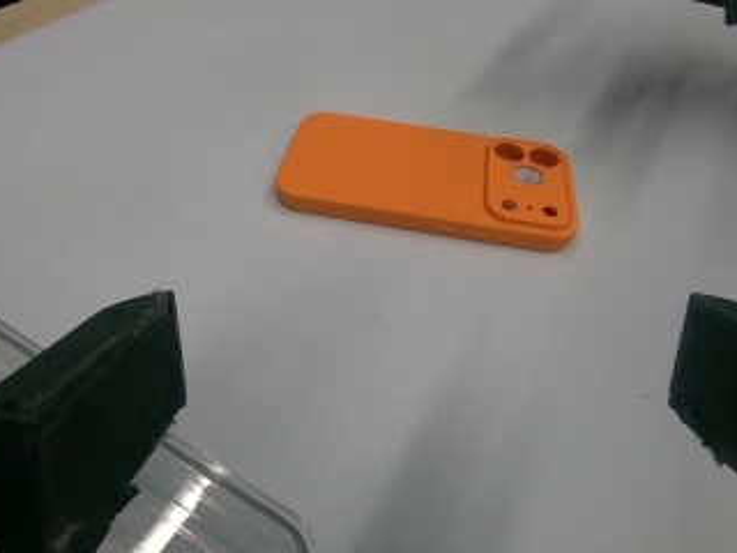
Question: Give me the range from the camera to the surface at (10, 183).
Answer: 0.258m

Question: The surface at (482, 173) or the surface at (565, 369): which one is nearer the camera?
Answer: The surface at (565, 369)

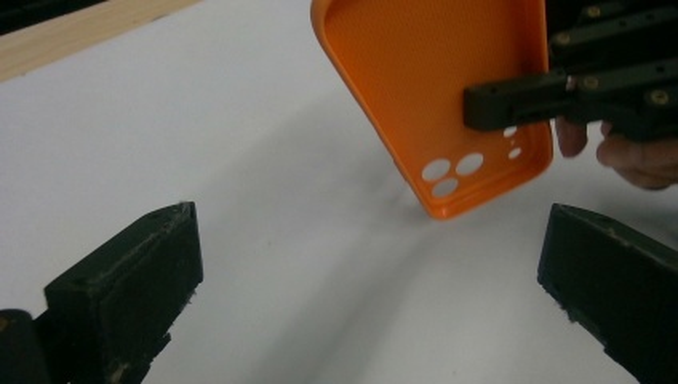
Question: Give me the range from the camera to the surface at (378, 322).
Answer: 0.195m

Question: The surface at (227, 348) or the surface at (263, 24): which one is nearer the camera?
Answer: The surface at (227, 348)

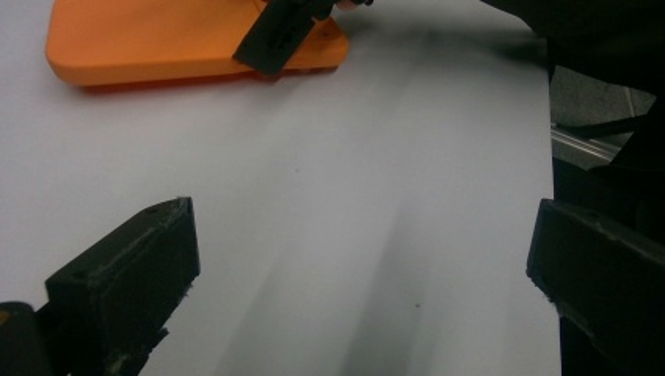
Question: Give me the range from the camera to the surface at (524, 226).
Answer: 0.173m

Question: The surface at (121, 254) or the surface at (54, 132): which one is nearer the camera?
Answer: The surface at (121, 254)

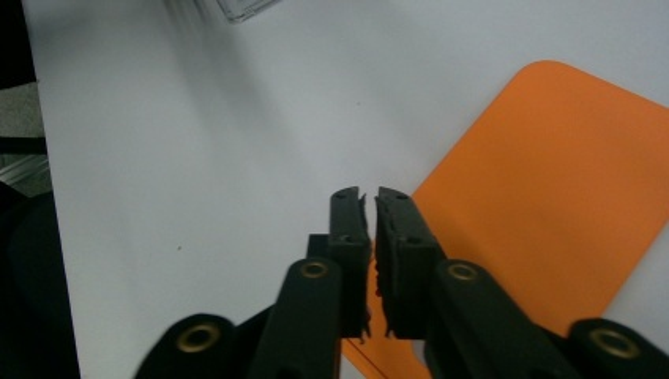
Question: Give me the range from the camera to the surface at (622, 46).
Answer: 0.159m

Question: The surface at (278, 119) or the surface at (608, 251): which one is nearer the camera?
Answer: The surface at (608, 251)

